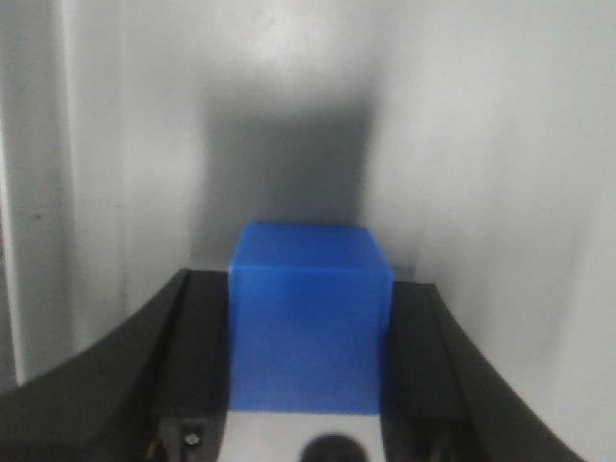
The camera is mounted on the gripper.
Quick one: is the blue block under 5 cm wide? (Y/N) Y
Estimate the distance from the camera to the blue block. 10.3 cm
